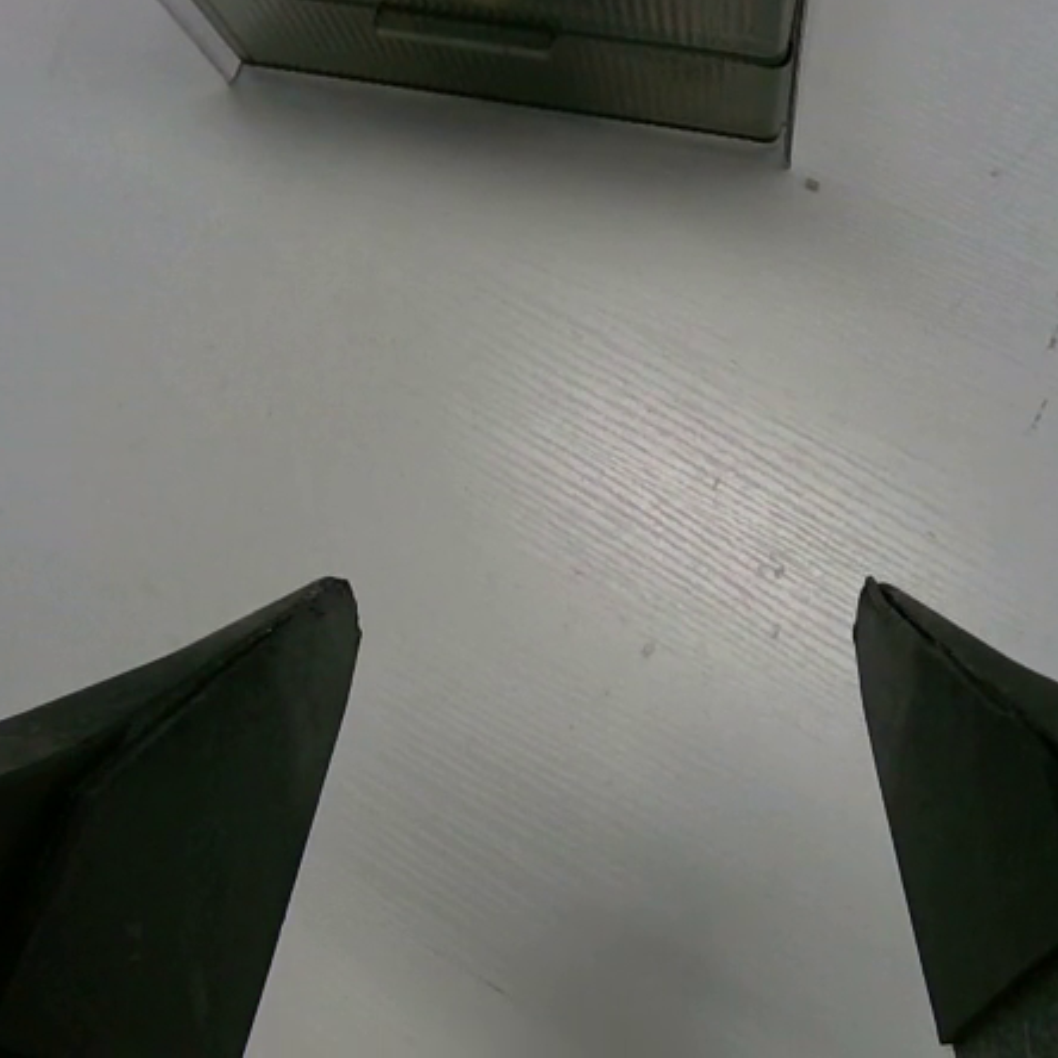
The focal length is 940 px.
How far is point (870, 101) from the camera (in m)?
0.383
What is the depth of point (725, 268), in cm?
37.4
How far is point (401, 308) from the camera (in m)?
0.383
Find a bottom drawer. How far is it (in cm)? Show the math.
Pixel: (444, 55)
Opposite edges: (223, 28), (787, 102)
Span in pixels = sqrt((787 - 223)^2 + (102 - 28)^2) = 569 px
Real span: about 23.6 cm
Depth = focal length * real span / span in pixels = 940 * 23.6 / 569 = 39.0 cm
